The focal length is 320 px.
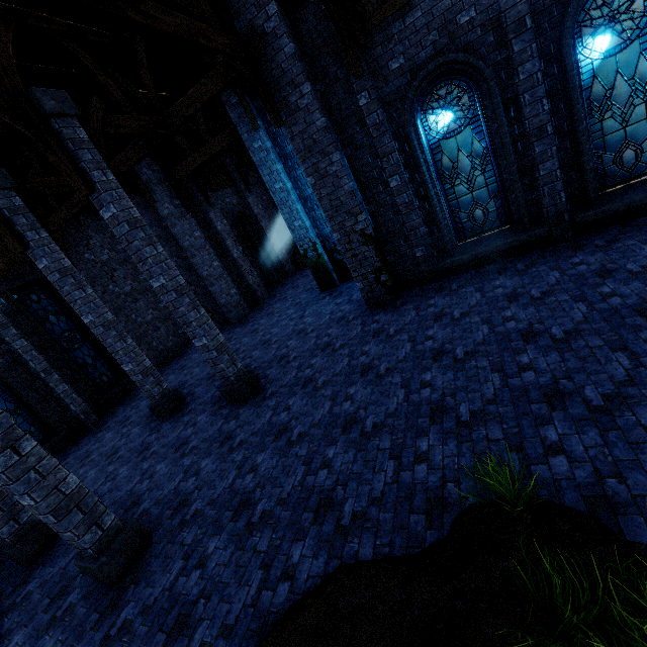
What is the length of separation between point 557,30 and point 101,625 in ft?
40.0

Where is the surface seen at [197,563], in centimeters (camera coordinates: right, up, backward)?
(-175, -334, -450)

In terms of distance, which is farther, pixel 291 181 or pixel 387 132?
pixel 291 181

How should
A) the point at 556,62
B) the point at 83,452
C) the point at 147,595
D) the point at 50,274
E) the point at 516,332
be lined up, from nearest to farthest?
the point at 147,595, the point at 516,332, the point at 556,62, the point at 50,274, the point at 83,452

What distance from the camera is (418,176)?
7957 millimetres

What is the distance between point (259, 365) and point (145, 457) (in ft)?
12.0

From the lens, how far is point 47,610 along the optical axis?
505 cm

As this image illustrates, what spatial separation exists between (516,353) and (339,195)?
218 inches

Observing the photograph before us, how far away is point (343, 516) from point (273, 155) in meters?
11.3

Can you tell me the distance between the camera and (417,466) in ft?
13.9

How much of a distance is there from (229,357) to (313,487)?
4.25m

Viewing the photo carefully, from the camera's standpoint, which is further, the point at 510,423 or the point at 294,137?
the point at 294,137

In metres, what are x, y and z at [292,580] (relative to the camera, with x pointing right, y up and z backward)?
(-0.35, -2.93, -3.69)

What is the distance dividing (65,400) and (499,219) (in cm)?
1497

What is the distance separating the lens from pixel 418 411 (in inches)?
200

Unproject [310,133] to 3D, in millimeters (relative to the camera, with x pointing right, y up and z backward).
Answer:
(-303, 4539, -7746)

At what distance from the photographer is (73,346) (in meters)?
12.5

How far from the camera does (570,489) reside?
3203 millimetres

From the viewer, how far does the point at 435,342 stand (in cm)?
653

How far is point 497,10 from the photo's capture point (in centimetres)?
617

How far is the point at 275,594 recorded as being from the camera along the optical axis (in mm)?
3639

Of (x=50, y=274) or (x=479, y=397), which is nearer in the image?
(x=479, y=397)

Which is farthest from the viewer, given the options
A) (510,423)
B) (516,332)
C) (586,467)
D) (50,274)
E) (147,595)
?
(50,274)
